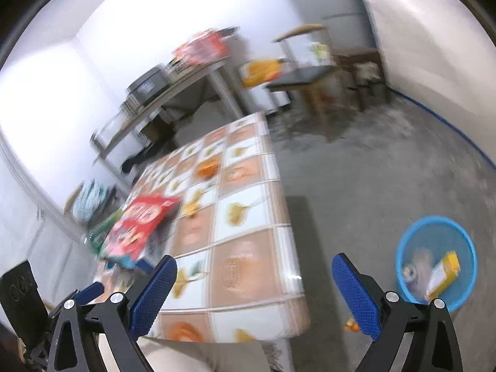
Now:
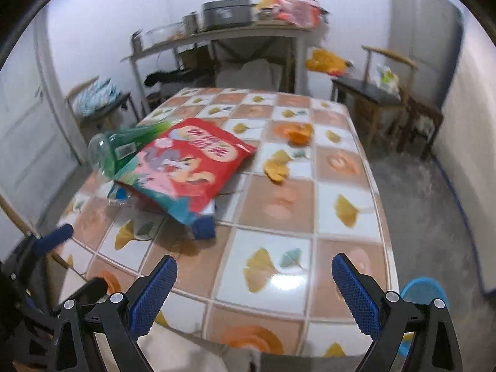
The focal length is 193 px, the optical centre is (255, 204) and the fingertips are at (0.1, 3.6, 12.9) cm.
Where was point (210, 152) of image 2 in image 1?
[143, 218]
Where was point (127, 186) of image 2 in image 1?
[105, 258]
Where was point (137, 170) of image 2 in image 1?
[106, 247]
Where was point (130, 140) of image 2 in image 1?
[101, 232]
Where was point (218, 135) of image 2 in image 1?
[151, 202]
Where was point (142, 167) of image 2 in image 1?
[108, 245]
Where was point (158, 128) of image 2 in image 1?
[116, 215]
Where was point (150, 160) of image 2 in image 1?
[112, 239]
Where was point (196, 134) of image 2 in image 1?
[136, 209]
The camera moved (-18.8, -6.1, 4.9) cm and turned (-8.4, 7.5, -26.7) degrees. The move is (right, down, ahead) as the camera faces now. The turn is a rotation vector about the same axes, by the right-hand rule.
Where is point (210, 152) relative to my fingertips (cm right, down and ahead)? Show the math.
In image 1: (143, 218)
Lens distortion: too large to triangulate
Depth by eye ~ 25.4 cm
Right of the camera ~ -6.2 cm
Down from the camera ~ -7.1 cm
From the fingertips = (right, down, depth) - fingertips = (-6.2, -7.1, 25.4) - (0.1, 3.6, 12.9) = (-6.3, -10.7, 12.5) cm
Between the fingers? no
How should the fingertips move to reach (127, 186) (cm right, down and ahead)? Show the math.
In image 1: (105, 258)
Lens distortion: too large to triangulate
Depth by eye ~ 20.4 cm
Right of the camera ~ -16.1 cm
Down from the camera ~ -2.2 cm
From the fingertips = (right, down, depth) - fingertips = (-16.1, -2.2, 20.4) - (0.1, 3.6, 12.9) = (-16.2, -5.8, 7.5) cm
Between the fingers? no
